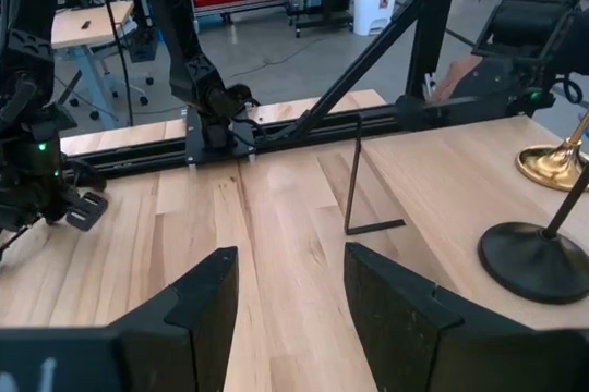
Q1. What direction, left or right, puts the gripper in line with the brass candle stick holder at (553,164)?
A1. right

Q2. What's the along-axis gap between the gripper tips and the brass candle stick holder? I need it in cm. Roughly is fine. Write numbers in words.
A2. twenty-one centimetres

